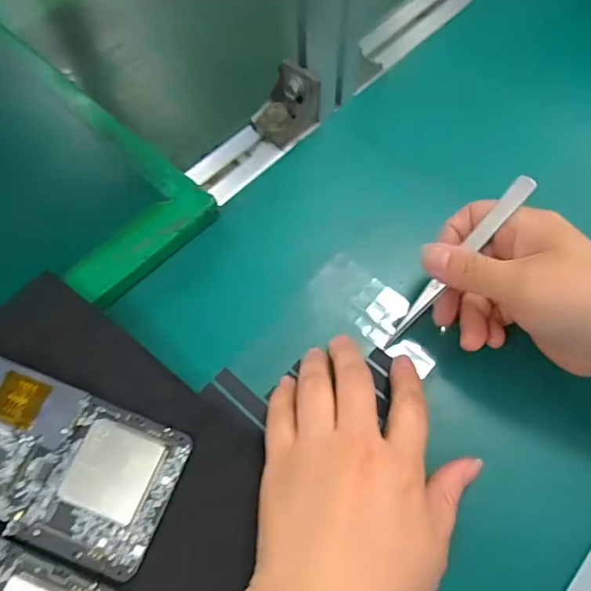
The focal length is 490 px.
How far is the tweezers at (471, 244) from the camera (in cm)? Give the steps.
Edges: (532, 178), (384, 348)
Actual size across the line of sight ≈ 12.8 cm
Size in pixels = √((532 - 384)² + (348 - 178)²) = 225 px
Depth = focal length × actual size / size in pixels = 490 × 12.8 / 225 = 27.9 cm
